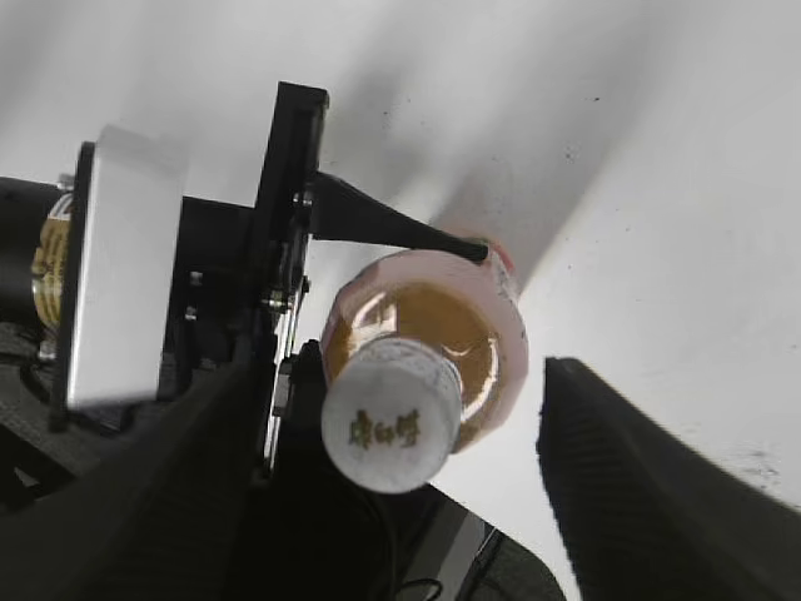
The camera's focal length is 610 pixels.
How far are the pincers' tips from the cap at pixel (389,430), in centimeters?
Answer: 0.9cm
